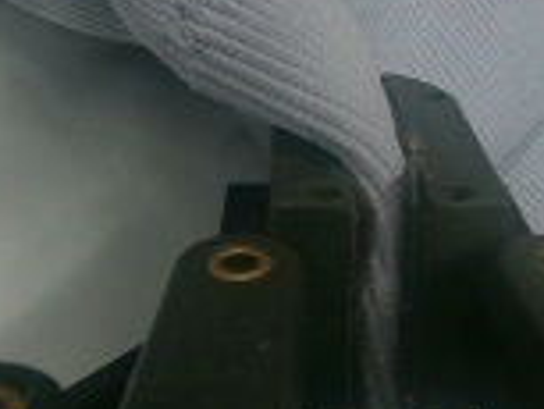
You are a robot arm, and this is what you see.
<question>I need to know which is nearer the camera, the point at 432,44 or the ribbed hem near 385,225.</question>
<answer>the ribbed hem near 385,225</answer>
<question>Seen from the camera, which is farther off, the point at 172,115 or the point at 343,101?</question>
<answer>the point at 172,115</answer>
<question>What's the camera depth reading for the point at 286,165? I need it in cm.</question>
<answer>around 8.8 cm</answer>
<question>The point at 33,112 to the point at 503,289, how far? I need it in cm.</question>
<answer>around 8.5 cm</answer>
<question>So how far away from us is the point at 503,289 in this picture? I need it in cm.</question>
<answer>around 7.2 cm</answer>
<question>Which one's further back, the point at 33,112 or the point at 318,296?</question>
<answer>the point at 33,112</answer>
